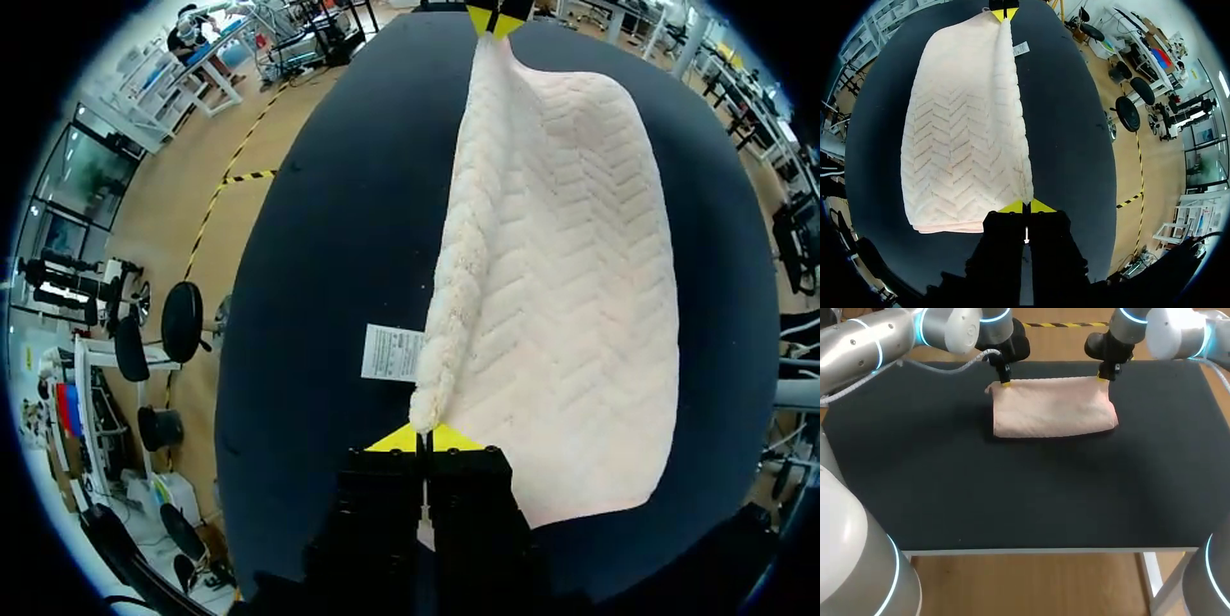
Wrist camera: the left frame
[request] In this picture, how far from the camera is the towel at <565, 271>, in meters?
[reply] 0.161 meters
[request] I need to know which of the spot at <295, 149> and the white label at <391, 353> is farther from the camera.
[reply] the spot at <295, 149>
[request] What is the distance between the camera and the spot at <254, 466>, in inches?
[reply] 6.9 inches
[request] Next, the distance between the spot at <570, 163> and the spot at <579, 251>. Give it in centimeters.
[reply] 7.8 centimeters
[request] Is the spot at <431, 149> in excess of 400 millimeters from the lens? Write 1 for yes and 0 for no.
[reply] 0
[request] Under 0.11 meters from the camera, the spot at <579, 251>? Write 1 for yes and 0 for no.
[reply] 0
